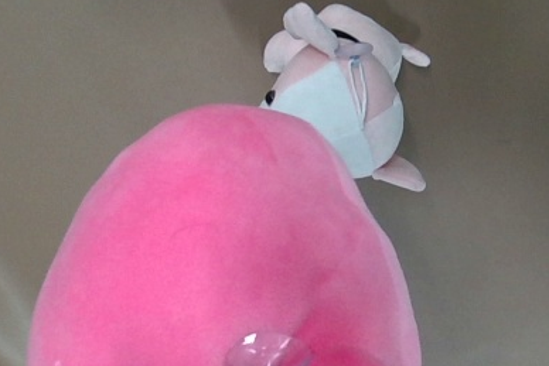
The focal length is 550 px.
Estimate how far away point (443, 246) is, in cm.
63.3
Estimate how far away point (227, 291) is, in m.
0.14
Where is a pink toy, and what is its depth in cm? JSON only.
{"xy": [227, 231], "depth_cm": 14.5}
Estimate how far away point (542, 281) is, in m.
0.68
